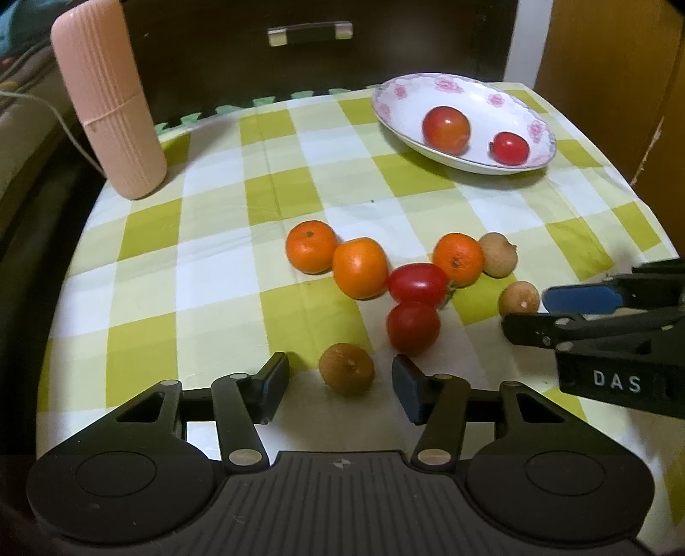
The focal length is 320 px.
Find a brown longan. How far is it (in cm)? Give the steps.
Position in the image: (347, 369)
Edge pixels: (320, 356), (372, 382)
Apparent size = sqrt((372 - 320)**2 + (382 - 356)**2) = 58 px
True size ~ 2.8 cm
Distance = focal length * true size / apparent size = 320 * 2.8 / 58 = 15.4 cm
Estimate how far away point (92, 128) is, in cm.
16.7
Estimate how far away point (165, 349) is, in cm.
17.2
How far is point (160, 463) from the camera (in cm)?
5.2
